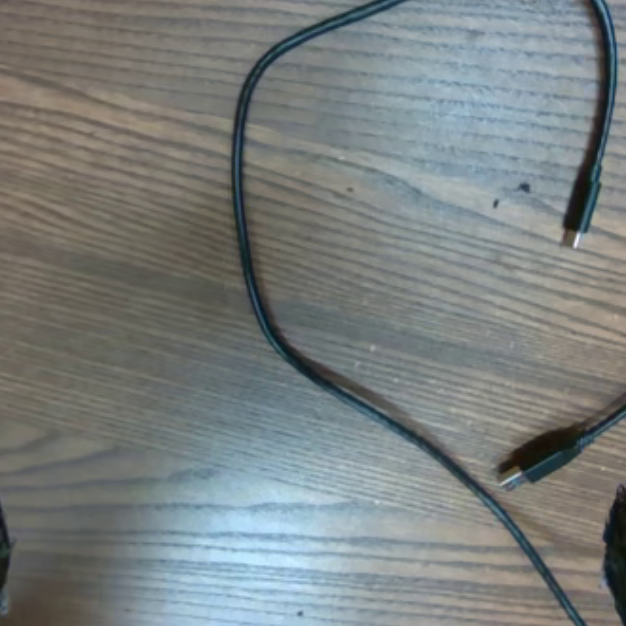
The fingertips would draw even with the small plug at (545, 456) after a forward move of 165mm.
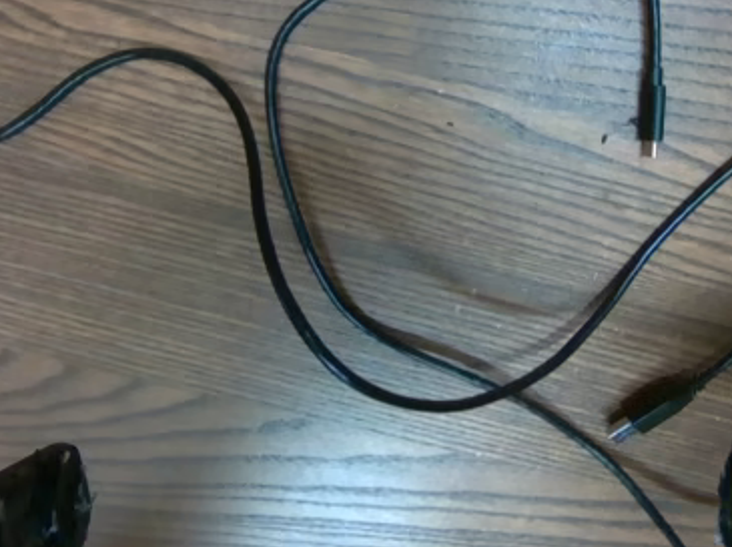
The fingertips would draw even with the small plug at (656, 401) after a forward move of 160mm.
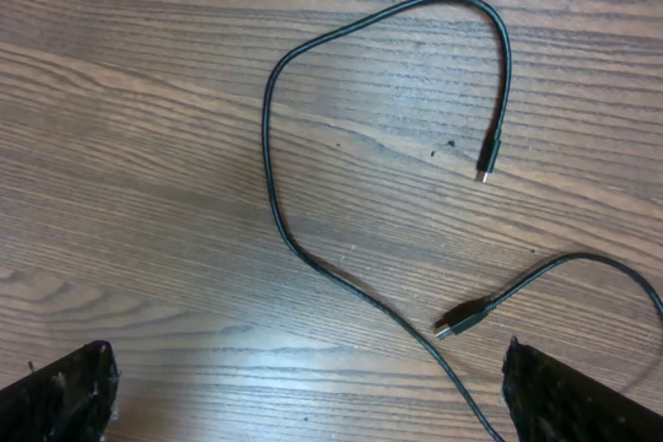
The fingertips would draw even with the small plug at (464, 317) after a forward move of 165mm.
